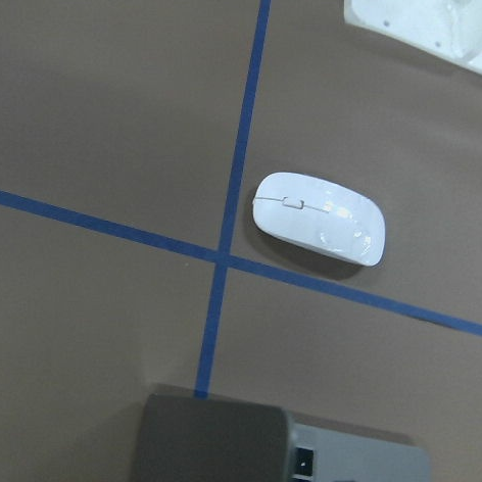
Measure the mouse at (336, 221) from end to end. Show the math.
Real span ≈ 11.1 cm
Endpoints: (255, 194), (384, 237)
Span in pixels = √((384 − 255)² + (237 − 194)²) = 136 px
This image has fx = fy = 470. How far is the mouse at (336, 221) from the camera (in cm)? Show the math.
Depth = focal length × real span ÷ span in pixels = 470 × 11.1 ÷ 136 = 38.4 cm
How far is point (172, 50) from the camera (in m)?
0.397
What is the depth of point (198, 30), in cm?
41.0
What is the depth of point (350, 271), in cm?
38.1
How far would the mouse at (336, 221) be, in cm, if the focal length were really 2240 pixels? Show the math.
Depth = focal length × real span ÷ span in pixels = 2240 × 11.1 ÷ 136 = 182.8 cm
